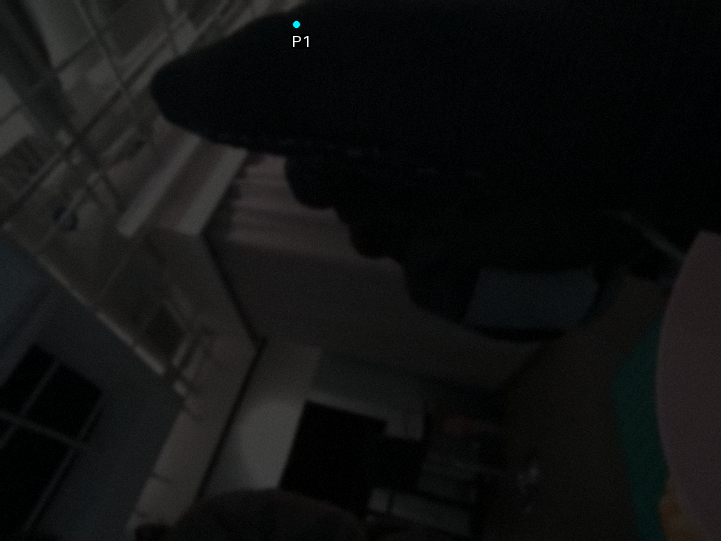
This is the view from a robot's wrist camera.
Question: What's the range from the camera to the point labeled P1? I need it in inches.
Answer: 2.7 inches

